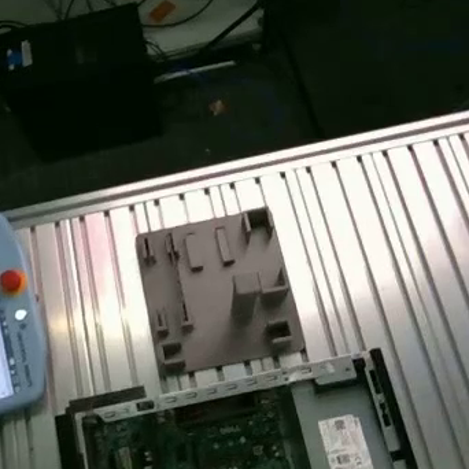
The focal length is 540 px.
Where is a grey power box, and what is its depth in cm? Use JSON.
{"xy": [349, 458], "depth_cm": 56.3}
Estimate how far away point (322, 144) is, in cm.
84.9
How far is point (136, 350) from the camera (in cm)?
77.7
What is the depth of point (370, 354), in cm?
58.2
